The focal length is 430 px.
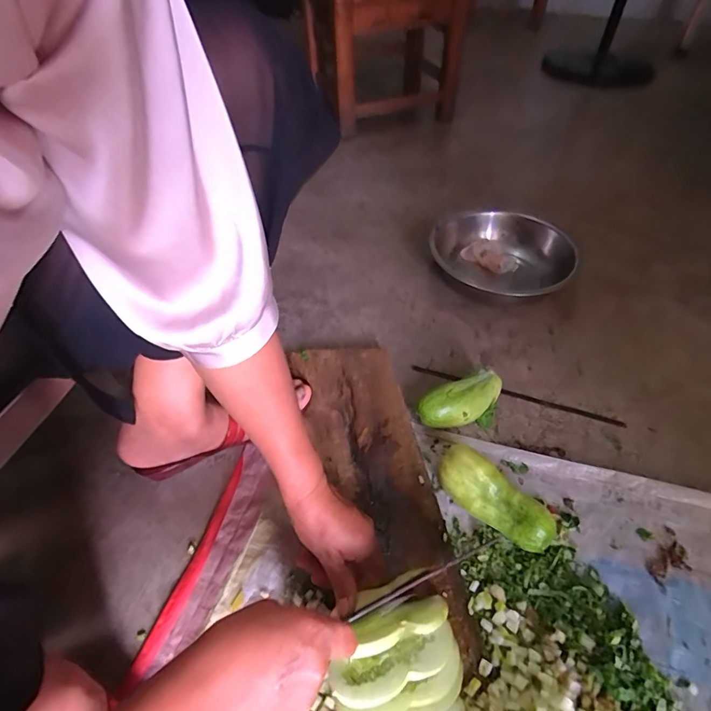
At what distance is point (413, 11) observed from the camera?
1.143m

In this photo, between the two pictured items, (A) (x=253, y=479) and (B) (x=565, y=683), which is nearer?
(B) (x=565, y=683)

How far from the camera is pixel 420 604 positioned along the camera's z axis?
419 millimetres

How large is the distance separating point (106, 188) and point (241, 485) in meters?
0.396

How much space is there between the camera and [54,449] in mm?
595

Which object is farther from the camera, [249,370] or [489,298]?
[489,298]

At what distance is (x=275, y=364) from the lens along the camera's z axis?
370mm

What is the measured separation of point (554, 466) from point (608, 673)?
0.219 meters

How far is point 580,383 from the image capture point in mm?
641

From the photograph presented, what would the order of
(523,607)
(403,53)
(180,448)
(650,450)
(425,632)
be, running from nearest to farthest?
(425,632) < (523,607) < (180,448) < (650,450) < (403,53)

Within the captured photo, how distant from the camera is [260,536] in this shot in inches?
19.31

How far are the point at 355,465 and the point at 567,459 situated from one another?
0.914 feet

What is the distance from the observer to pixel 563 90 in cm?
148.9

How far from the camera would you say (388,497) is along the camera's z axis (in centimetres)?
50.5

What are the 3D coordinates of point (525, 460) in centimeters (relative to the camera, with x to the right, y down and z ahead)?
(22.1, 13.6, 55.7)

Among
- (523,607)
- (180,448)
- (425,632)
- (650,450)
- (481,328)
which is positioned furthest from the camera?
(481,328)

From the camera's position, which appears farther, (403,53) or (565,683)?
(403,53)

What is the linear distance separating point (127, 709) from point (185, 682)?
31 mm

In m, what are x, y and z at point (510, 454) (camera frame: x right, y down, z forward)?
(0.202, 0.130, 0.560)

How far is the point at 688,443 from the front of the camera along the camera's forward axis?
587 mm

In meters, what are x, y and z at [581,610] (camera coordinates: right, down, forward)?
(0.230, 0.259, 0.437)

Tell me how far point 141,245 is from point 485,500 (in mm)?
425

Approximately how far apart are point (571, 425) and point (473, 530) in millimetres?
218
